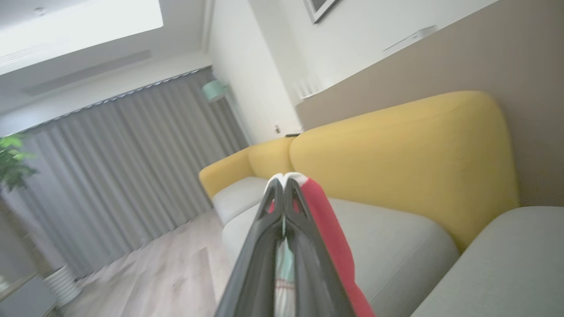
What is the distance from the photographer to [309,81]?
1.845 metres

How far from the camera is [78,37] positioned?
79.61 inches

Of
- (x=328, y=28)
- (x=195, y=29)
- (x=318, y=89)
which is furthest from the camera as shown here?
(x=195, y=29)

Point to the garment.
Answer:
[335,251]

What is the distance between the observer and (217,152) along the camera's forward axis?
11.447 feet

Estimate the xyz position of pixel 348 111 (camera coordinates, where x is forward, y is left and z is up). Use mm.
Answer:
(1322, -409, 352)

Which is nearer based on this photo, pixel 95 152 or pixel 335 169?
pixel 335 169

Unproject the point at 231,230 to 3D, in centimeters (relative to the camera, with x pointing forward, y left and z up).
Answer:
(130.0, 30.6, -37.4)

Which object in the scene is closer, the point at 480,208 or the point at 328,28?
the point at 480,208

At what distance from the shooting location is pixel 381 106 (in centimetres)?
110.9

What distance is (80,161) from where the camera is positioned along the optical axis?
280.7cm

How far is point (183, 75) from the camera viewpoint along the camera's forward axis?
328.6cm

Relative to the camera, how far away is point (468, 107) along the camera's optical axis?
62.1 centimetres

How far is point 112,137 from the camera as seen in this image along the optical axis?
294.9 centimetres

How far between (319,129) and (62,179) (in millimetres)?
3462

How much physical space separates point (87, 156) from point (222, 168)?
1925 millimetres

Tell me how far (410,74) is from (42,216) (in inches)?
164.67

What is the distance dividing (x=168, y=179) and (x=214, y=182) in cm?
102.7
